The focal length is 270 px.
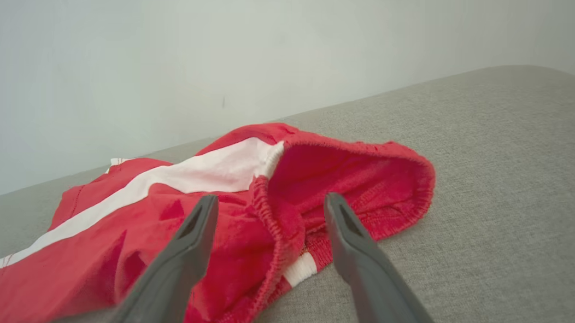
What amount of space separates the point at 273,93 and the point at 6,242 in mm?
451

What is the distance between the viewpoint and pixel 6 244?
259 mm

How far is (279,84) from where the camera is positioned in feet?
1.750

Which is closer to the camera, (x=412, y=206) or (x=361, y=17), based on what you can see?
(x=412, y=206)

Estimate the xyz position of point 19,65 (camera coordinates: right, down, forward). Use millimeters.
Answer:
(-507, -183, 500)

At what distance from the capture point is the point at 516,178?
0.182m

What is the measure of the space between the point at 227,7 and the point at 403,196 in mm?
447

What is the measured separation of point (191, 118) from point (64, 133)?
0.283 meters

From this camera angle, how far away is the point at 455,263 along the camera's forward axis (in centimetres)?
14.1

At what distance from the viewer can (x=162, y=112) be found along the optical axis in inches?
21.73

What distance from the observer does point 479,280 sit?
131mm

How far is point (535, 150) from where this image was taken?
8.02 inches

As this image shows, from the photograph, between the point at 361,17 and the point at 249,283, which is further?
the point at 361,17

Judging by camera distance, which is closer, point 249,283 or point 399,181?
point 249,283

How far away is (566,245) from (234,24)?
508mm

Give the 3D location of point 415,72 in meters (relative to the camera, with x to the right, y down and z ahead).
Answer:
(0.243, -0.166, 0.529)

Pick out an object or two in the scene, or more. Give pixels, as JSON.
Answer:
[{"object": "red shorts", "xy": [237, 223]}]

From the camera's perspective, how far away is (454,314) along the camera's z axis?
120 millimetres
